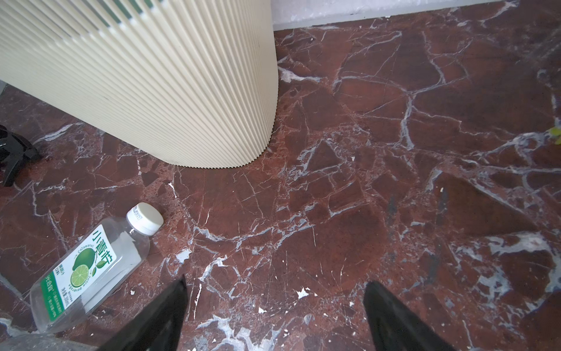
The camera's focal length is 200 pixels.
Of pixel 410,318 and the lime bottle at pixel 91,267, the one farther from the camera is the lime bottle at pixel 91,267.
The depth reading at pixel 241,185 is twenty-eight centimetres.
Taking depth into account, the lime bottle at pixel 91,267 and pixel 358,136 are thirty-six centimetres apart.
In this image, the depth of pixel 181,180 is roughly thirty centimetres.
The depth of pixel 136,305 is twenty-five centimetres.
